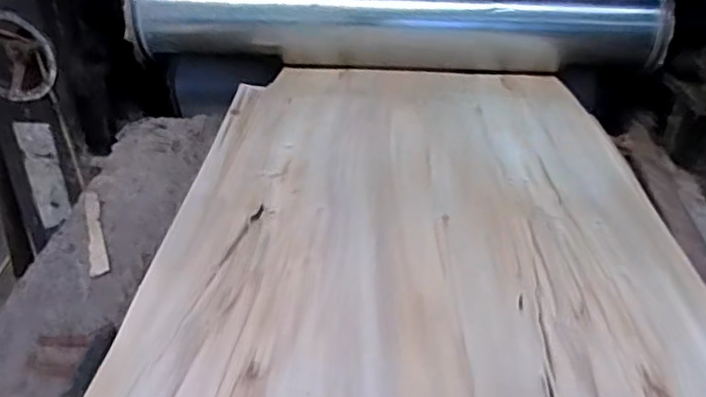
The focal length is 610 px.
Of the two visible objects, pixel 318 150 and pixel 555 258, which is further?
pixel 318 150

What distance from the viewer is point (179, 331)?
23.69 inches

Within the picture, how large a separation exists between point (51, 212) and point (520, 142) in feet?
3.17

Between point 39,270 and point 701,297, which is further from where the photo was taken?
point 39,270

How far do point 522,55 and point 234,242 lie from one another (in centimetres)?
81.8

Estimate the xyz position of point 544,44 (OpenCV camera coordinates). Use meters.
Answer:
(0.397, -0.319, 1.268)

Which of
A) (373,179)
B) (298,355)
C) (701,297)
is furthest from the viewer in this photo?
(373,179)

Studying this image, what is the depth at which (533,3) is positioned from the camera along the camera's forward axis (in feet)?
3.98

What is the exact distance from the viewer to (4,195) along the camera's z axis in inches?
50.40

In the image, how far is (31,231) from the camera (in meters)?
1.31

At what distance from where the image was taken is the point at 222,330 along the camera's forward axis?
596 mm

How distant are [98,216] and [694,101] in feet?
4.01

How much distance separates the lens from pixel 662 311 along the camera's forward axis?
25.71 inches

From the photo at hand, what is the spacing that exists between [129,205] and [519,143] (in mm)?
681

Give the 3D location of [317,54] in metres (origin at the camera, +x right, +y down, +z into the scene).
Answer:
(-0.077, -0.309, 1.315)

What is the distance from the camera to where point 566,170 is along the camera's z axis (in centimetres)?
90.1

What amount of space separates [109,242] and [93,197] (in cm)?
13.8

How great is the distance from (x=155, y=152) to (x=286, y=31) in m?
0.37

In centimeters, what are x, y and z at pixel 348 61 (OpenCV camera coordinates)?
(-1.0, -29.6, 132.3)

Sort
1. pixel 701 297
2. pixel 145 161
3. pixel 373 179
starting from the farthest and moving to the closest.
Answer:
pixel 145 161, pixel 373 179, pixel 701 297

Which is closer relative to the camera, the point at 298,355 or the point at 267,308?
the point at 298,355

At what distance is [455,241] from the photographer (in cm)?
72.7

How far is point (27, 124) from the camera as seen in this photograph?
120.8 cm
